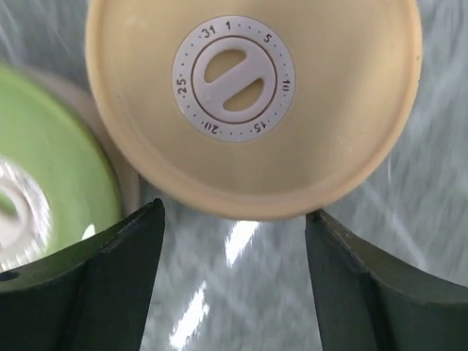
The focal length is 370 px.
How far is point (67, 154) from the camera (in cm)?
12.1
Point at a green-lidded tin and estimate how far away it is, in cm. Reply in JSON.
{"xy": [4, 175], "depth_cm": 12.2}
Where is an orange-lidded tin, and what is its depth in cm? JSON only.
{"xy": [252, 76], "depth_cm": 12.0}
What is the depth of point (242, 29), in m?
0.117
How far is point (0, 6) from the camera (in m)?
0.171
